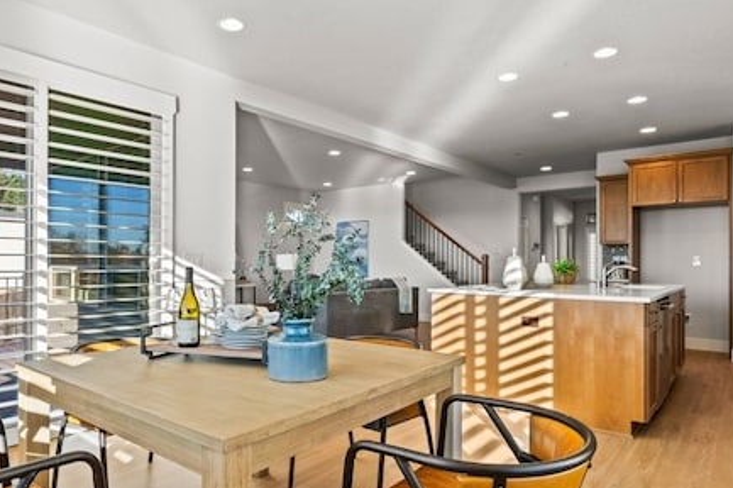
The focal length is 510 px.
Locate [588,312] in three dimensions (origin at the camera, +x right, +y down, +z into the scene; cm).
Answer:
(147, 47, 354)

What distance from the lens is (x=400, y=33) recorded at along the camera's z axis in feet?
11.7

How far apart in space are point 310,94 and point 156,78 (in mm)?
1527

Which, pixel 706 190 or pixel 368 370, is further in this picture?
pixel 706 190

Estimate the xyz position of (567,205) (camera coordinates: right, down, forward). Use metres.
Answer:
(4.33, -0.81, 11.55)

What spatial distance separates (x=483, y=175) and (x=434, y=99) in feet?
12.6

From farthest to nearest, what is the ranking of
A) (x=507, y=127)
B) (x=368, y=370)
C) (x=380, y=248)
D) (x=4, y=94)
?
(x=380, y=248)
(x=507, y=127)
(x=4, y=94)
(x=368, y=370)

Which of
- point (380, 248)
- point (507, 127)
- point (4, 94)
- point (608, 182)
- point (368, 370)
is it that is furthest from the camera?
point (380, 248)

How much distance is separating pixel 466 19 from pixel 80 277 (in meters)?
3.02

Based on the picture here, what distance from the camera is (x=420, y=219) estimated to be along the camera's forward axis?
10.5 m

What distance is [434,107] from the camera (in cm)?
531

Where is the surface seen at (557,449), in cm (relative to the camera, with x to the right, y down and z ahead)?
(47, 52, 130)

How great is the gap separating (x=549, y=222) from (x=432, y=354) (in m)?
9.78

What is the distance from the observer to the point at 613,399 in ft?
11.3

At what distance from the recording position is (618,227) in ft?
23.7

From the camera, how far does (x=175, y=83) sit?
12.5 feet

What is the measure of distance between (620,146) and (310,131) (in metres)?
4.38

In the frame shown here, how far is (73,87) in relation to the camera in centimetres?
318

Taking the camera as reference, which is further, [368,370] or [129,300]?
[129,300]

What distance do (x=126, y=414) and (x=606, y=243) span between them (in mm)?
7183

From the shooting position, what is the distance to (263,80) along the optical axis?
439 cm

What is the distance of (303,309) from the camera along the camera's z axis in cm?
146

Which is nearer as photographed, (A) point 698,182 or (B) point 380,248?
(A) point 698,182
